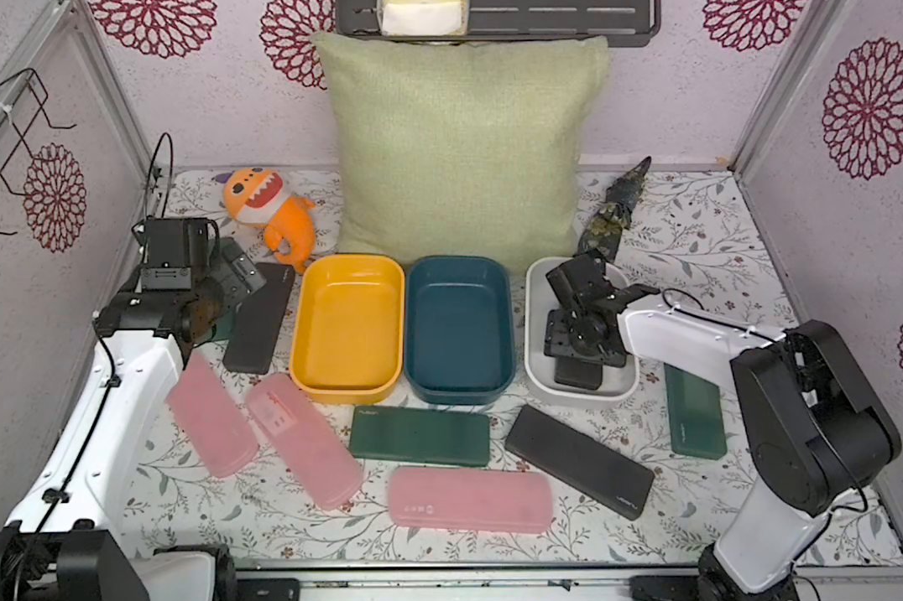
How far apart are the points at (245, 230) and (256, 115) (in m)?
0.225
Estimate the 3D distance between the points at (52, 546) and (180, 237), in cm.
29.1
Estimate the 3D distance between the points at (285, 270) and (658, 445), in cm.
63.8
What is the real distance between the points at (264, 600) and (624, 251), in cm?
77.9
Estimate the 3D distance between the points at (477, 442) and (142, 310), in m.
0.512
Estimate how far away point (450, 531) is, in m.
0.819
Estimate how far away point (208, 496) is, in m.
0.847
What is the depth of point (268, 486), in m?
0.858
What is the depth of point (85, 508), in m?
0.421
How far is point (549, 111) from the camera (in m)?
0.878
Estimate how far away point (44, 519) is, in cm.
41.1
